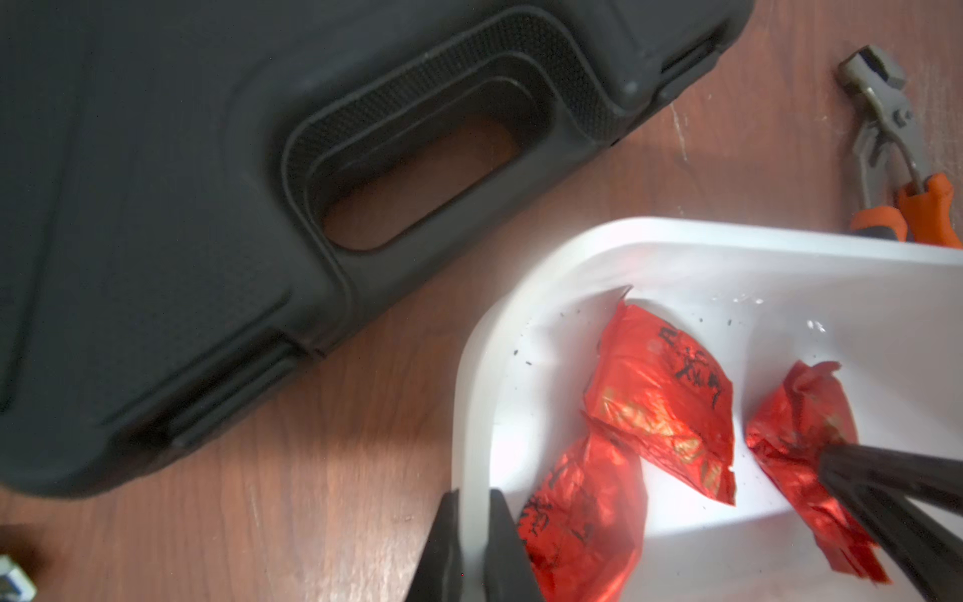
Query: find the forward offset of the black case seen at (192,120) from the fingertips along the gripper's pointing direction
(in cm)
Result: The black case seen at (192,120) is 2 centimetres ahead.
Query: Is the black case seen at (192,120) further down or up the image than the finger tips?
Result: In the image, the black case seen at (192,120) appears further up.
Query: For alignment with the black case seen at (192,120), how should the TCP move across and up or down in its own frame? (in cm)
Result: The alignment correction needed for the black case seen at (192,120) in gripper coordinates is 6 centimetres to the left and 9 centimetres up.
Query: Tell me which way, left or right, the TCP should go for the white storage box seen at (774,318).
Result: My answer: right.
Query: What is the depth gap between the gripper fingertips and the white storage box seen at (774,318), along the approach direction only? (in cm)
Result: 10 centimetres from the fingertips.
